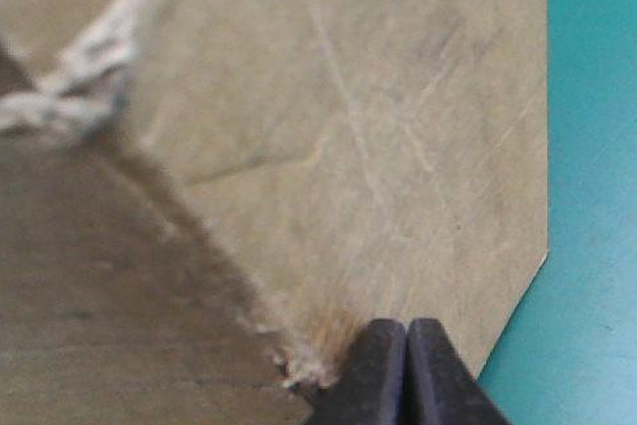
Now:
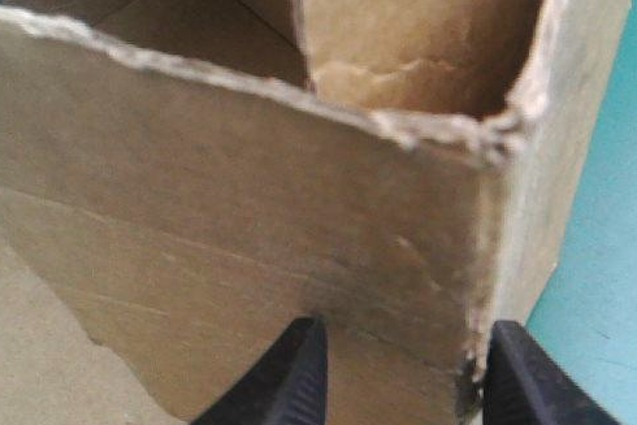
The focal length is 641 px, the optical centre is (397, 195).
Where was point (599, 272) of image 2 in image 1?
[594, 258]
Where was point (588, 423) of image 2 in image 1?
on the gripper
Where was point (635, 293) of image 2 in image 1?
[634, 276]
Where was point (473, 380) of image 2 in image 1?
moved
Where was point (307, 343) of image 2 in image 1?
on the gripper
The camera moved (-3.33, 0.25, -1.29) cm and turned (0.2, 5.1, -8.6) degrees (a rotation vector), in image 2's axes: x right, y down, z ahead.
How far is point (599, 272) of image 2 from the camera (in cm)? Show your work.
Same point in image 1: (594, 258)
Lens distortion: small
With the camera's turn undone = (594, 258) rotated by (-0.2, -5.1, 8.6) degrees = (522, 283)
Parallax in x = 522 - 599 = -77 px
Pixels from centre = 522 - 397 = 125 px
Depth = (focal length * move right - pixels from centre * move ahead) / parallax = (641 * (-3.33) - 125 * (-1.29)) / (-77) = (-2134.53 - (-161.25)) / (-77) = -1973.28 / (-77) = 25.6 cm
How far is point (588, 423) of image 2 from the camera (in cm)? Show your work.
Same point in image 1: it moves with the camera, so can't triangulate
Estimated depth ~ 8.4 cm
